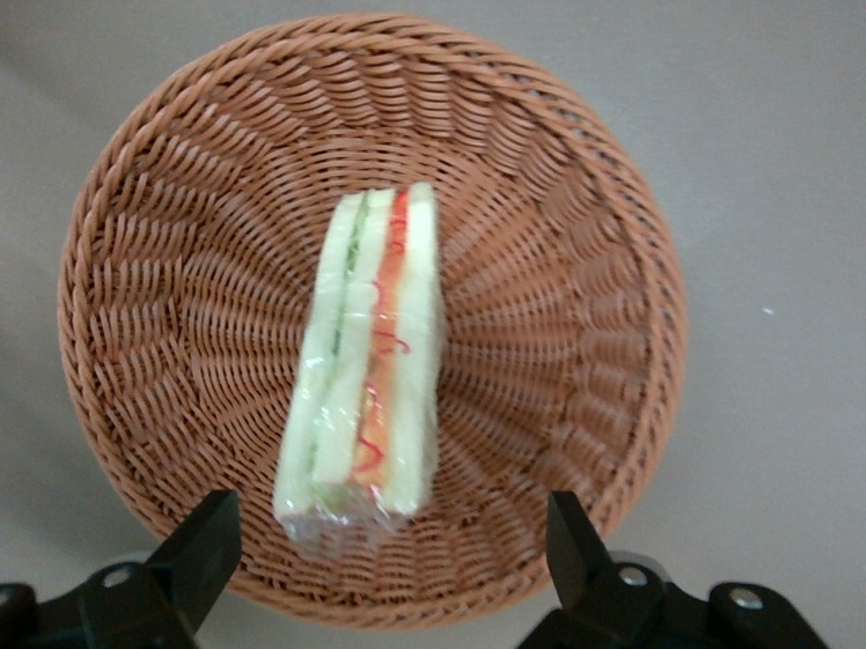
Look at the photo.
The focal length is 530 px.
When the round brown wicker basket near (594, 203) is moved to the sandwich, is the motion up or down in the image?
Down.

To bring the round brown wicker basket near (594, 203) into line with the stationary gripper, toward which side of the picture should it be moved?
Left.

In terms of the image's left and right, which way does the round brown wicker basket near (594, 203) go to reach the sandwich?
Left.

Will moving the gripper forward by 0.02 metres overshoot the sandwich at the fingertips? Yes or no?
No.

